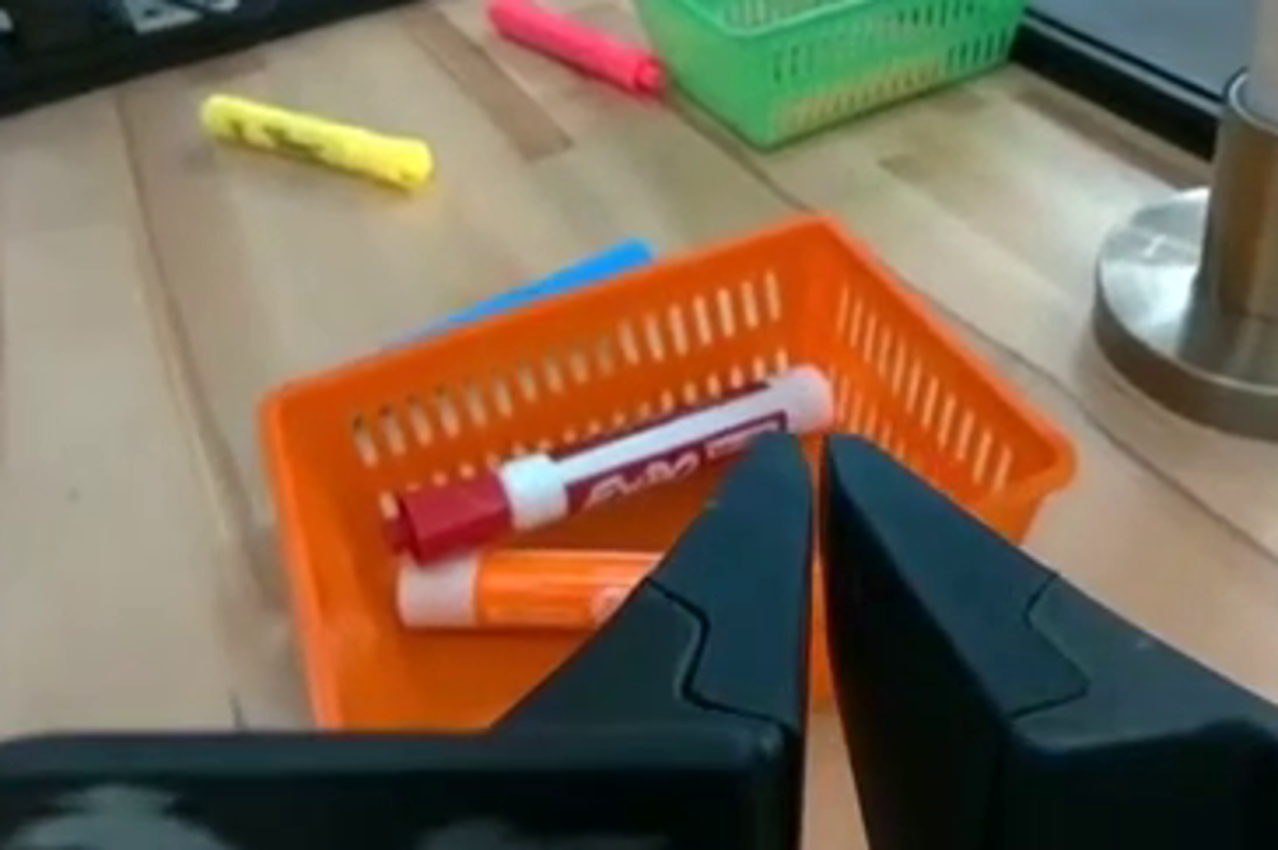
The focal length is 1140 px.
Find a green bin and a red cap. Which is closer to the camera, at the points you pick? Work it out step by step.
Green bin: pixel (810, 40), depth ≈ 42.6 cm
Red cap: pixel (453, 515), depth ≈ 26.7 cm
Compare the depths: 26.7 < 42.6
Answer: red cap
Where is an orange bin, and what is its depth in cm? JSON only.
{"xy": [631, 348], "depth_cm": 29.9}
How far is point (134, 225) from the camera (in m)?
0.449
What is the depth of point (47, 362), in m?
0.382
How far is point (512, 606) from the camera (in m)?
0.263
